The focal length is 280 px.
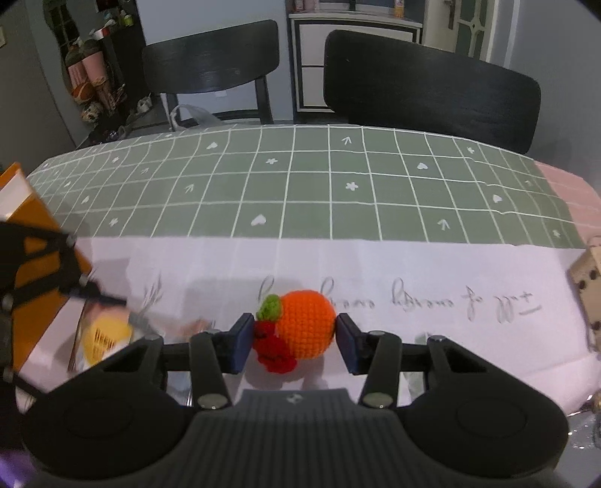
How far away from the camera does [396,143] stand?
1.106 feet

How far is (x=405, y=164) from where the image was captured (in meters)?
0.31

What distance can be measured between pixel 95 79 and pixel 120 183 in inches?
101.19

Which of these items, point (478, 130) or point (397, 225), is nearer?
point (397, 225)

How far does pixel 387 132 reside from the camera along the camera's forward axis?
35.3 cm

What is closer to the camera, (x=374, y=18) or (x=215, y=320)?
(x=215, y=320)

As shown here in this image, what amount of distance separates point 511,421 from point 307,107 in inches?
74.69

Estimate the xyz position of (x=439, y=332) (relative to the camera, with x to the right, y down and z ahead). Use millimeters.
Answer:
(110, 60, 191)

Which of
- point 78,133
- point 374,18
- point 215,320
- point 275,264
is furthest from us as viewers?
point 78,133

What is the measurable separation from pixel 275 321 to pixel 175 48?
79.9cm

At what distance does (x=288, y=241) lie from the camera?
0.829 feet

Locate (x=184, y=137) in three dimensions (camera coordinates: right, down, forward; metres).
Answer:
(-0.175, -0.183, 0.387)

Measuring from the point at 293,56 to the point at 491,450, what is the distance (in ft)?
5.93

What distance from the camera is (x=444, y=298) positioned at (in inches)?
8.16

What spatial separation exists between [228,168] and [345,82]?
0.26m

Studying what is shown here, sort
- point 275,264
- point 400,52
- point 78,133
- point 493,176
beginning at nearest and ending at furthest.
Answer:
1. point 275,264
2. point 493,176
3. point 400,52
4. point 78,133

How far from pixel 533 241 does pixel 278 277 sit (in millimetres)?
283

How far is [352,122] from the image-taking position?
439 mm

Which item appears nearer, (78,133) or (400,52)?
(400,52)

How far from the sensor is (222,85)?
668mm

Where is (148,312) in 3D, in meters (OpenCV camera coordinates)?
(-0.129, 0.050, 0.217)

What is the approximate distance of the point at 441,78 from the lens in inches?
13.60

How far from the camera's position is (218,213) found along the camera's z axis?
0.28 meters
